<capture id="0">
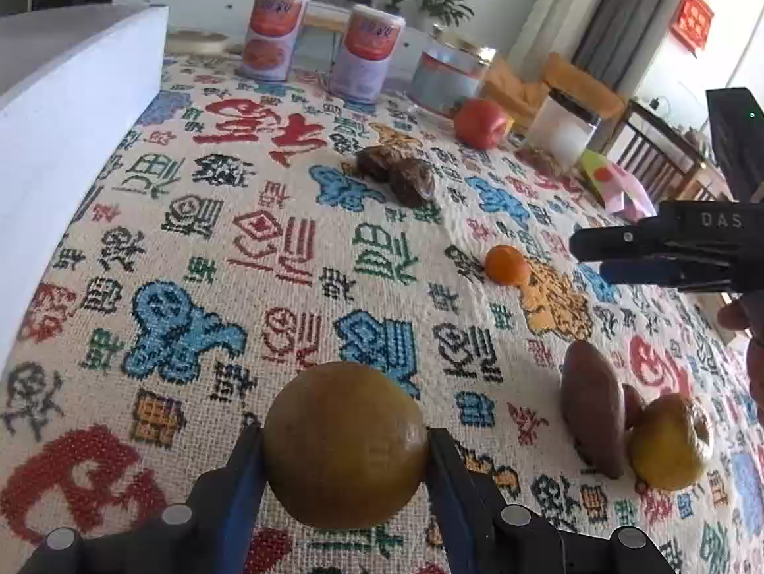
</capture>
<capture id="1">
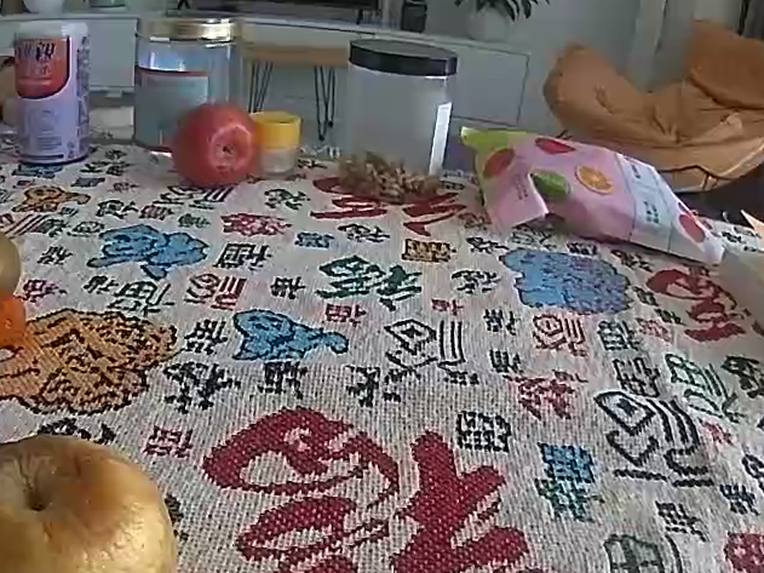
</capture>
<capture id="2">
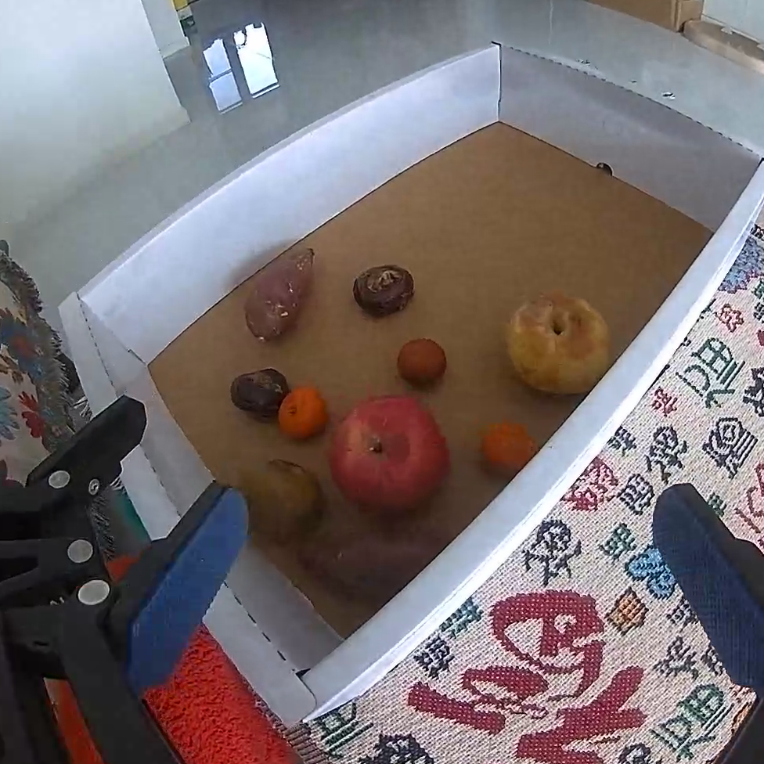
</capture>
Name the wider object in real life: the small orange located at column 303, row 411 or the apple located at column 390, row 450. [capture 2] The apple
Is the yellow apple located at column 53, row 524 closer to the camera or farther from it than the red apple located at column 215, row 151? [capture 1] Closer
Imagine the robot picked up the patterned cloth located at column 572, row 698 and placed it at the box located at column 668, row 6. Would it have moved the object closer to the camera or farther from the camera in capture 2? Farther
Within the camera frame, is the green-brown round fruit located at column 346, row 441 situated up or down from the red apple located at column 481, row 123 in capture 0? Down
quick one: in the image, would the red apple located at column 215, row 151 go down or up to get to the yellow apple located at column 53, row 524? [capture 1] Down
